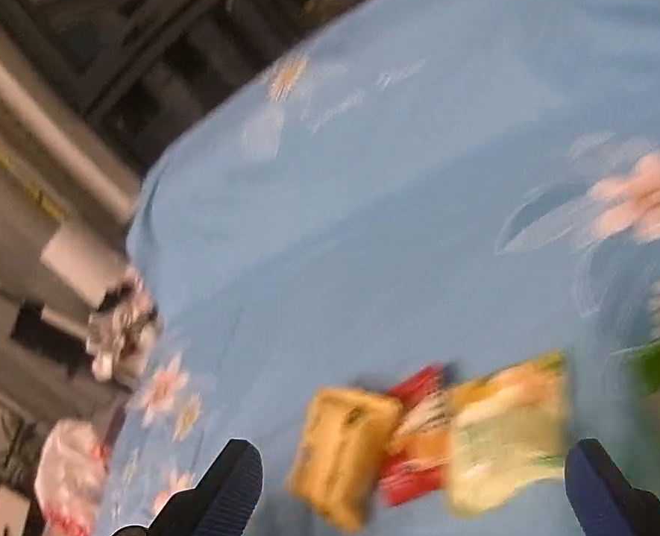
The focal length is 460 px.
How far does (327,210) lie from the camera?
576 mm

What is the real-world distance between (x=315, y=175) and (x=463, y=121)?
0.640 feet

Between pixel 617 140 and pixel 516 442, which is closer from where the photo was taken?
pixel 516 442

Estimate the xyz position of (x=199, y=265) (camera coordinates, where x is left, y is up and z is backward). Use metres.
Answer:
(0.202, 0.007, -0.692)

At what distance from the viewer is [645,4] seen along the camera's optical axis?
34.1 centimetres

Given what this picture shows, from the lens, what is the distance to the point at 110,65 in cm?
116.3

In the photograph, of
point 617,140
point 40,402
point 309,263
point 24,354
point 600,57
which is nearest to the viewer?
point 617,140

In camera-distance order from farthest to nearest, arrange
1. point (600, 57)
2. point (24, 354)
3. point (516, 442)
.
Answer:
point (24, 354) → point (600, 57) → point (516, 442)

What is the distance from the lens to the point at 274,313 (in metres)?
0.519

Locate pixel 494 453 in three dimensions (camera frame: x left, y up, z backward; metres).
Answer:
(-0.084, -0.096, -0.214)

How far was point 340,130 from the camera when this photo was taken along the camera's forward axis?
1.796ft

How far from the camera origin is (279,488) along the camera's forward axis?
1.087ft

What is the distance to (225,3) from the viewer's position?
104.1cm

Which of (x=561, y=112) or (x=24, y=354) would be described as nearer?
(x=561, y=112)

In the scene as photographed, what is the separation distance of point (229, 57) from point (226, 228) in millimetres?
731

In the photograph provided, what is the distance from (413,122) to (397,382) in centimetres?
31.1

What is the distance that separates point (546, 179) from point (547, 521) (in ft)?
0.950

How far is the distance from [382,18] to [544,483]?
0.524m

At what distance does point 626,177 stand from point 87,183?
1440mm

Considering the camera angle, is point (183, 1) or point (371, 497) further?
point (183, 1)

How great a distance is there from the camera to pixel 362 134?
535 millimetres

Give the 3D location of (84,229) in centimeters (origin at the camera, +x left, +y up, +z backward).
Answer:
(68.8, 12.1, -115.4)

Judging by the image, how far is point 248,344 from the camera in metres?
0.510
